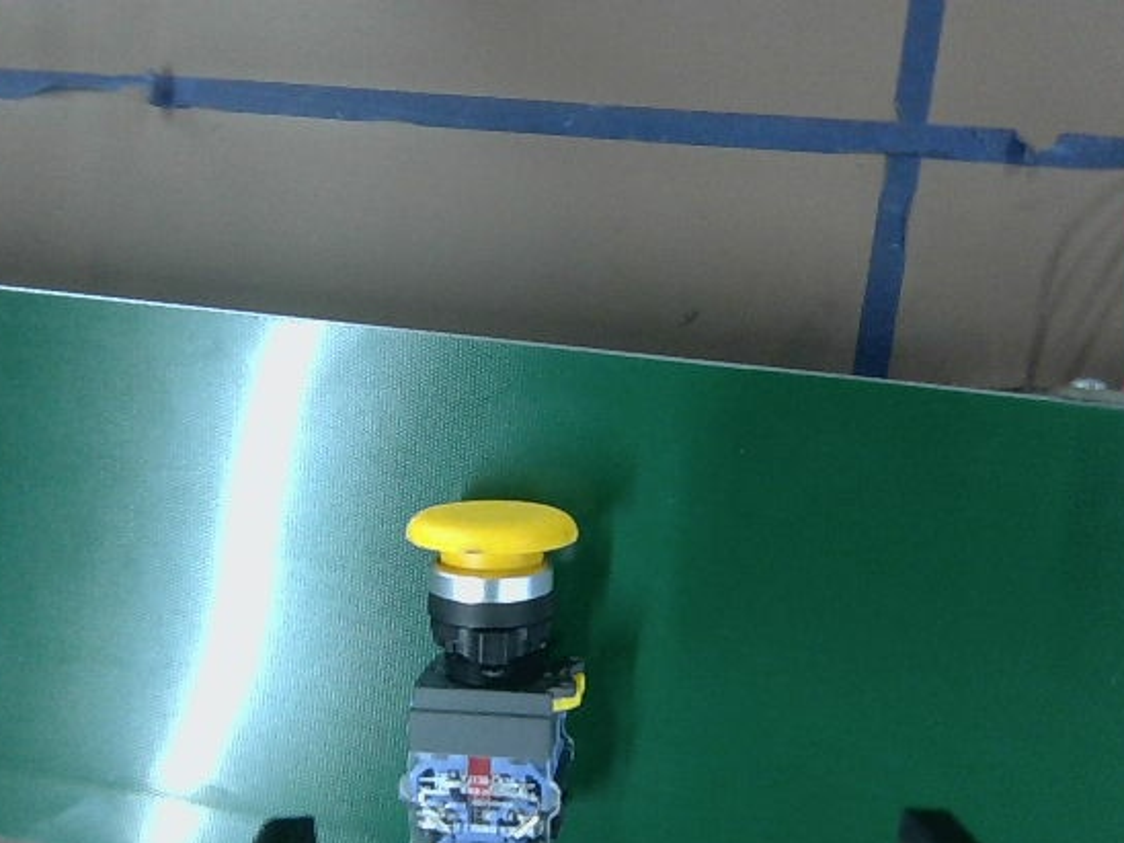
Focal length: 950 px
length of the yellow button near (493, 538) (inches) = 1.5
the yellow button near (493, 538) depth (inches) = 8.3
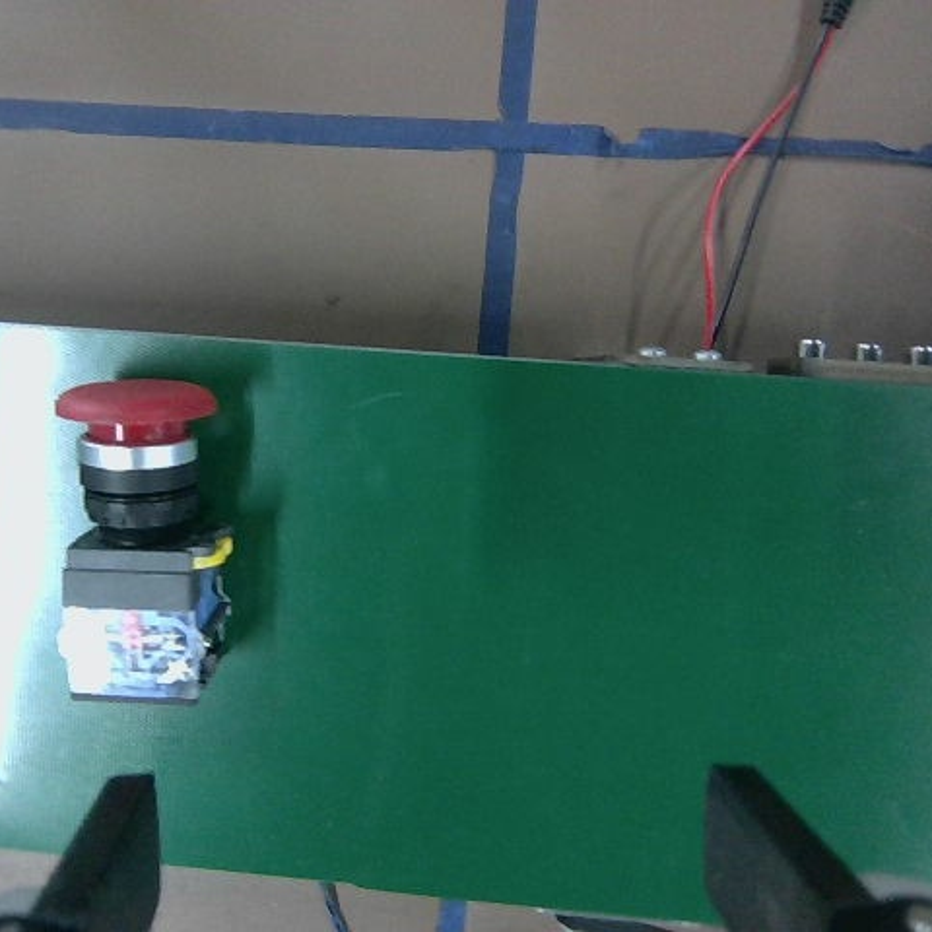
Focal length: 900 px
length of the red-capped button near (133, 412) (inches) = 1.5
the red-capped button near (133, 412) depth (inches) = 8.6
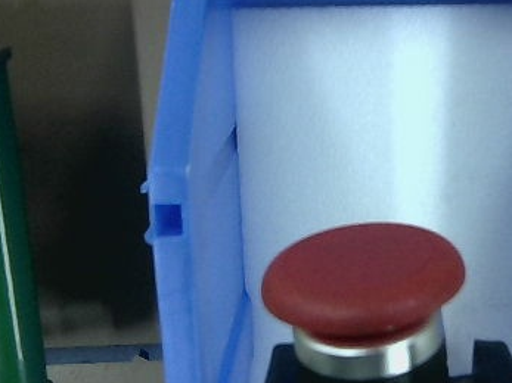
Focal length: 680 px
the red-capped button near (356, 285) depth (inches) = 5.4
